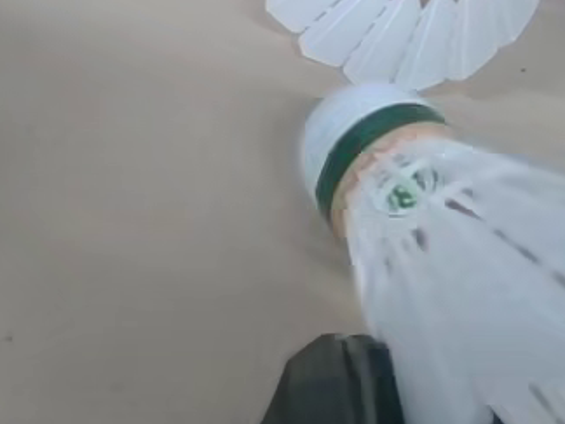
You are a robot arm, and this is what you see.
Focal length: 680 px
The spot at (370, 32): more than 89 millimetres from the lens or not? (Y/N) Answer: Y.
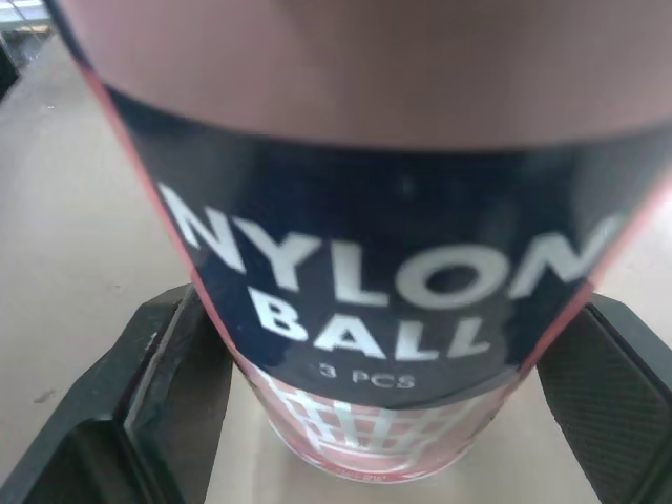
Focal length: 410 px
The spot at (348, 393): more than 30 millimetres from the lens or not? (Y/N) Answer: Y.
